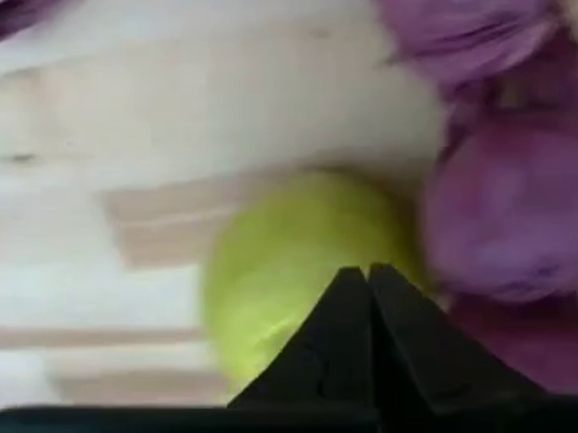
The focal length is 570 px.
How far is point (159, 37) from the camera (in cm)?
18.8
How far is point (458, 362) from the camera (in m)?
0.067
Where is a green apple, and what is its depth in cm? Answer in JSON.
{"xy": [325, 226], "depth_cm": 16.3}
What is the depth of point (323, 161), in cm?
20.0
